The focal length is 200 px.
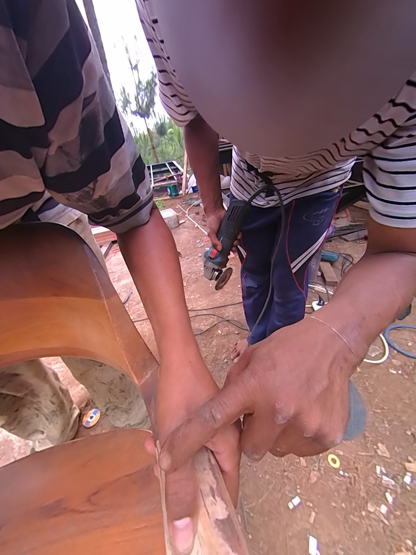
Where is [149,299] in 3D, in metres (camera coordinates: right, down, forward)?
(-0.072, 0.027, 0.252)

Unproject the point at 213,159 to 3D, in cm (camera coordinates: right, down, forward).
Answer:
(1.3, -30.3, 52.2)

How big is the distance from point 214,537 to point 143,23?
571 mm

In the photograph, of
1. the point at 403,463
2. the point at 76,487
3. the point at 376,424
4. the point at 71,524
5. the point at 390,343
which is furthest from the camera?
the point at 390,343

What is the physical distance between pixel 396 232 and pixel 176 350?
1.075ft

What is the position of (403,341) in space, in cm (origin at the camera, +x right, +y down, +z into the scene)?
(94.3, 30.7, 98.4)

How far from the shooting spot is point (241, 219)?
2.228 feet

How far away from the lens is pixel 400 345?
972 millimetres

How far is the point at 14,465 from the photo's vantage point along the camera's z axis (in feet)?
1.246

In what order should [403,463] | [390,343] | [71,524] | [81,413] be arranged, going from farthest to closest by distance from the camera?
1. [390,343]
2. [81,413]
3. [403,463]
4. [71,524]

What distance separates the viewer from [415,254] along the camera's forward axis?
0.282 m

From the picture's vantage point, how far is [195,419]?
0.147m

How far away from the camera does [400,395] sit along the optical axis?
2.624ft

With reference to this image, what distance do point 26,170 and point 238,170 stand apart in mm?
604

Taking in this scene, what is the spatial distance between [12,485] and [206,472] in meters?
0.444

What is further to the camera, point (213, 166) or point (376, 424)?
point (376, 424)

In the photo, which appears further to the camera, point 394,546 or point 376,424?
point 376,424

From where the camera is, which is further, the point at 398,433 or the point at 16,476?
the point at 398,433

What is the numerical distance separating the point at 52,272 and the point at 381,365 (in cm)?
122.6

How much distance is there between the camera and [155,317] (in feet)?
0.786

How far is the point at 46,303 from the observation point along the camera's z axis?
26.9 cm

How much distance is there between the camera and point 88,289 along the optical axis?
238 mm
